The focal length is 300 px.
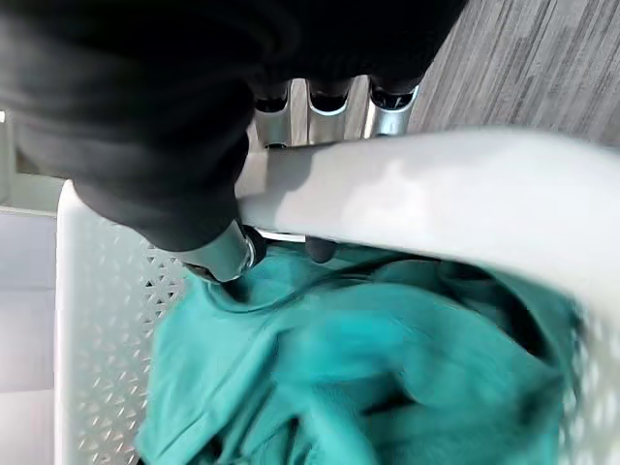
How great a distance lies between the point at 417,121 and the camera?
99.0cm

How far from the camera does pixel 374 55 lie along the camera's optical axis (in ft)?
0.217

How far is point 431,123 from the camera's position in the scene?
940 mm

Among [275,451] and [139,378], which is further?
[139,378]

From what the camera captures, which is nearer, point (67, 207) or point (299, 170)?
point (299, 170)

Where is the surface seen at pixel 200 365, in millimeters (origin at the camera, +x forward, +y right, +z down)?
(158, -49, 61)

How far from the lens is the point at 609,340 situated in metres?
0.078

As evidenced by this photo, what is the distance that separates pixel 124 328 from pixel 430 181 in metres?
0.192

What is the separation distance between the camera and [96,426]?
19.4 centimetres

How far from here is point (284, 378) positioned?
13.4cm

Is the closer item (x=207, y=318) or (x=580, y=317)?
(x=580, y=317)

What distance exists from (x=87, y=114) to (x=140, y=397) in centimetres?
20.4

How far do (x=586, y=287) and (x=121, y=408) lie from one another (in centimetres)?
24.0

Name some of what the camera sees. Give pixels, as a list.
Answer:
- teal cloth [367, 368]

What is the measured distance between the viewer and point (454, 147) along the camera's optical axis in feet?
0.233

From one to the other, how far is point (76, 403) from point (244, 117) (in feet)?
0.695

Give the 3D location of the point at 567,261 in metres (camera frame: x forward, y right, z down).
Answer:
(0.069, 0.062, 0.003)

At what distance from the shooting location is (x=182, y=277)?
0.635 feet
